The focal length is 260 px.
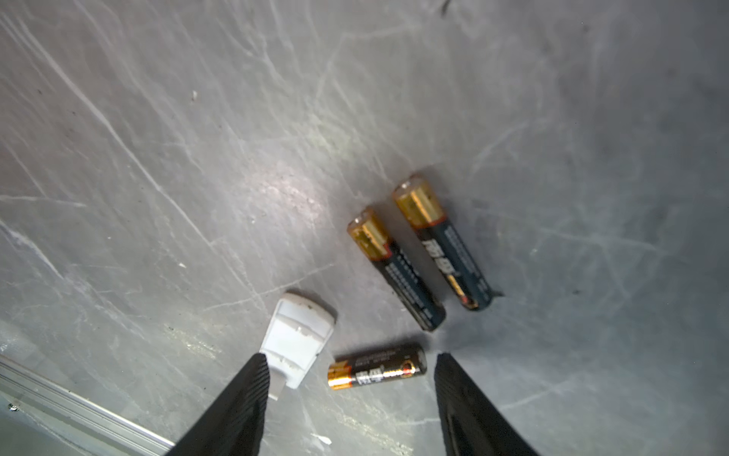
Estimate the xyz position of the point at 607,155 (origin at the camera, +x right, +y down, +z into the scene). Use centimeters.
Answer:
(6.1, -1.5, 6.2)

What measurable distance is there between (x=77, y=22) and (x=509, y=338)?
0.168 m

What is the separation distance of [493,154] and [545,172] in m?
0.014

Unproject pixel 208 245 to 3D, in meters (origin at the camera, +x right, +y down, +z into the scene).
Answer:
(-0.060, 0.009, 0.104)

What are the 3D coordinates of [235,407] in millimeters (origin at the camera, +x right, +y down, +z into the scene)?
(-33, 47, 70)

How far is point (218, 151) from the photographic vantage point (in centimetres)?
8.4

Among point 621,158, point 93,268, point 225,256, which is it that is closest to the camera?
point 621,158

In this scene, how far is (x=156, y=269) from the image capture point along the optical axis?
118mm

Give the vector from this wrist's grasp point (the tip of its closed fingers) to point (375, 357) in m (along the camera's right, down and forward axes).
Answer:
(0.009, 0.003, 0.012)

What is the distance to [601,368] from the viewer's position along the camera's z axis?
0.090 m

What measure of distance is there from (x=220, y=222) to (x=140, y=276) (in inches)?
2.46

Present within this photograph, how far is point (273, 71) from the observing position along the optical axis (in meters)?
0.070

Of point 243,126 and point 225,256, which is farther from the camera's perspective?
point 225,256

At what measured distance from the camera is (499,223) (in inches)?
2.95

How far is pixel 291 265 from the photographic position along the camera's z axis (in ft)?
0.325

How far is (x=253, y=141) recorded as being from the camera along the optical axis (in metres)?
0.080

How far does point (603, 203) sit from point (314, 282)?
9.2 cm

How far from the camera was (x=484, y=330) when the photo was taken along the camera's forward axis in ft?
0.306

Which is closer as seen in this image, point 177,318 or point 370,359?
point 370,359

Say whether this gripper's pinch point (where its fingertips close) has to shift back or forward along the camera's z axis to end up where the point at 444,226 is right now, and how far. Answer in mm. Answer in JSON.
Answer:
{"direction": "back", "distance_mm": 24}

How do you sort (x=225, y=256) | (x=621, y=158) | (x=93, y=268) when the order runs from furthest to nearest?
(x=93, y=268), (x=225, y=256), (x=621, y=158)

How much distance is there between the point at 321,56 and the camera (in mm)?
66

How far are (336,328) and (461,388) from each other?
0.174 ft

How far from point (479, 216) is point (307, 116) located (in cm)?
5.7

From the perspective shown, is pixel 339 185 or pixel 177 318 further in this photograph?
pixel 177 318

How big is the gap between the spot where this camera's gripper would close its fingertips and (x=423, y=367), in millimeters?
27

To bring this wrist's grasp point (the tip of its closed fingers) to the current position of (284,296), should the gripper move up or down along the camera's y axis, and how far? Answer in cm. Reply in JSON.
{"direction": "up", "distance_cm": 2.2}
